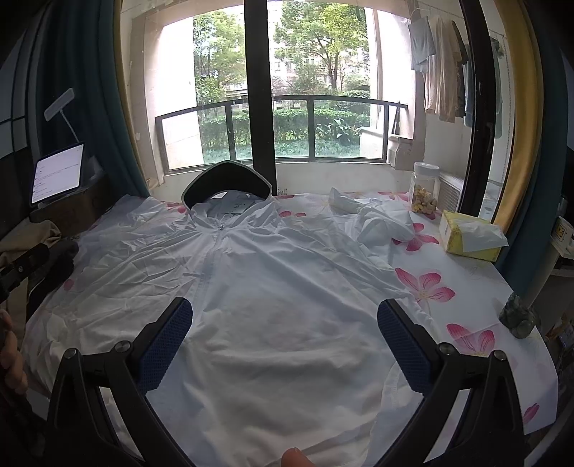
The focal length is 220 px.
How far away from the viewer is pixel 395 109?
1.697 meters

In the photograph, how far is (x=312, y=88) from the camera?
1.703 metres

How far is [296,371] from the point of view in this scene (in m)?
0.184

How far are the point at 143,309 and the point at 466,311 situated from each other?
0.447 metres

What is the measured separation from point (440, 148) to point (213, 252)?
2275 mm

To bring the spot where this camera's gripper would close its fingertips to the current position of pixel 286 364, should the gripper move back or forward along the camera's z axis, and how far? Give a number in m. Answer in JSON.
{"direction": "forward", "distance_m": 0.063}

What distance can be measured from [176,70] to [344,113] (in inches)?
67.29

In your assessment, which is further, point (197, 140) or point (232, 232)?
point (197, 140)

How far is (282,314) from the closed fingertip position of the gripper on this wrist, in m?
0.137

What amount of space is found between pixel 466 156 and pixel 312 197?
2.126 meters

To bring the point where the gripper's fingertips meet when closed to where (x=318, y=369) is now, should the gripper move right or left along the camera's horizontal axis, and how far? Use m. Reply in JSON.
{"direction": "right", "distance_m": 0.031}

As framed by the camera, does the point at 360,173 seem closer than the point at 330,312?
No

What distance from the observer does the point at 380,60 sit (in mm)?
1588

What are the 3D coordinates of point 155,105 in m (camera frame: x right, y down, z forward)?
(-1.273, -1.298, 1.595)

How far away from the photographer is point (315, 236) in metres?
0.372

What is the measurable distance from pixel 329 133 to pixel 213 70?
127.5 cm

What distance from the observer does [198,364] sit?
192 millimetres

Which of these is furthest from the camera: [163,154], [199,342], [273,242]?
[163,154]

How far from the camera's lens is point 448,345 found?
61mm

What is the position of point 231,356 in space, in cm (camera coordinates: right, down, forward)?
(-5.5, 12.3, 20.2)

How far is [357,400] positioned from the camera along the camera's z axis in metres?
0.151

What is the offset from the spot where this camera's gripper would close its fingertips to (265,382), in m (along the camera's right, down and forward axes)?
(-0.020, 0.099, 0.047)

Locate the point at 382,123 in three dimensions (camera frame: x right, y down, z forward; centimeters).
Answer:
(94.7, -110.9, 178.6)

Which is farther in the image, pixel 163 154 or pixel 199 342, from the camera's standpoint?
pixel 163 154

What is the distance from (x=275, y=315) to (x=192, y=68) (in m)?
2.303

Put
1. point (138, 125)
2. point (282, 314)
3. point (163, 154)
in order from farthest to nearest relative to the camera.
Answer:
point (163, 154) → point (138, 125) → point (282, 314)

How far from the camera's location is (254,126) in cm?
55.9
